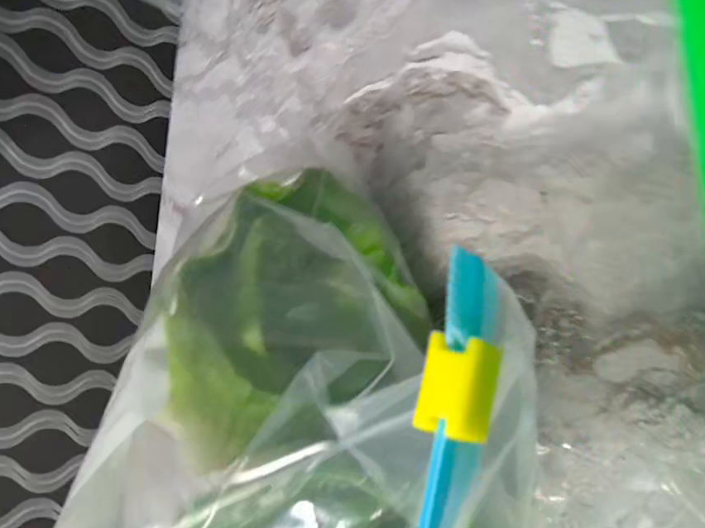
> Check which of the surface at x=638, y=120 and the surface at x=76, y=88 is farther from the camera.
That would be the surface at x=76, y=88.
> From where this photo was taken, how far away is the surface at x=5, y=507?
It's 55.0 cm away.
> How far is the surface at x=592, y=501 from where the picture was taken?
Roughly 17.6 cm.
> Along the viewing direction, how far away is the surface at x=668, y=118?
It's 18.6 cm away.
